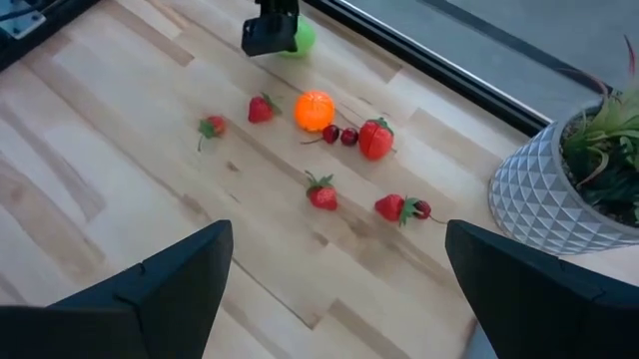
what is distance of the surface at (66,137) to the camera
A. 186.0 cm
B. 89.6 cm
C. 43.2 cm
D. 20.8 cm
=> C.
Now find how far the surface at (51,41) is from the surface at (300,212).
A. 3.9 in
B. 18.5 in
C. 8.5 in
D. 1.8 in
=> B.
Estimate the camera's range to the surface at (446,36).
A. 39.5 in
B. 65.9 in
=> B.
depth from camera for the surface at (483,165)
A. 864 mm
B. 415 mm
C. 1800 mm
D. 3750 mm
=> B.
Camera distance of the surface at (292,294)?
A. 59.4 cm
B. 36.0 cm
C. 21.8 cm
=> B.
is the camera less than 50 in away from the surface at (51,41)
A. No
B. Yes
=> B.
